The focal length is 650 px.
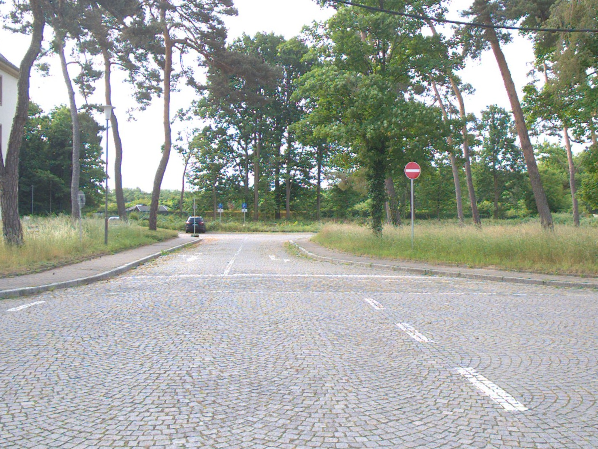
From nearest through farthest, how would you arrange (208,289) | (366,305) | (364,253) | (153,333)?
(153,333)
(366,305)
(208,289)
(364,253)

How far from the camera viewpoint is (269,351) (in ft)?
24.6

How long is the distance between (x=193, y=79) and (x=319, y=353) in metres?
38.5

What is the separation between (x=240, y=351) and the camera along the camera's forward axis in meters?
7.47

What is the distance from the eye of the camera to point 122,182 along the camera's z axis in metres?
49.2

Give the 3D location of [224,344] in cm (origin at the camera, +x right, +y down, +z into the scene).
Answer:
(-87, 135, 774)

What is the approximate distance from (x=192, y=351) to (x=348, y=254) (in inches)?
756

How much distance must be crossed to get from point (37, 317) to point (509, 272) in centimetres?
1290

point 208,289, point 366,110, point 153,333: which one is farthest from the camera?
point 366,110

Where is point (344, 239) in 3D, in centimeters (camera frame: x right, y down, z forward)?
(219, 66, 3151)

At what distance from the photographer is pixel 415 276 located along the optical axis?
1781cm

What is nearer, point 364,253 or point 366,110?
point 364,253

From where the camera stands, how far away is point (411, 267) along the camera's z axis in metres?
20.2

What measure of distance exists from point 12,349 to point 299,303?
203 inches

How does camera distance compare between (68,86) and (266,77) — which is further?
(266,77)

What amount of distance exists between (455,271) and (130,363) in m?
13.5

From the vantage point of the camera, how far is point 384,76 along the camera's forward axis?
26878 mm

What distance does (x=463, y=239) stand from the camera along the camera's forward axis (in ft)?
70.3

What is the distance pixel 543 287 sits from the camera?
50.6ft

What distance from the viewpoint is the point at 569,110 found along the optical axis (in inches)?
1199

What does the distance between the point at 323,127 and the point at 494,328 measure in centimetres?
1771

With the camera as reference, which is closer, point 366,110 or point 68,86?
point 366,110

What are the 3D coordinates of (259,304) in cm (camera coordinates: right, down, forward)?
(-69, 132, 1137)
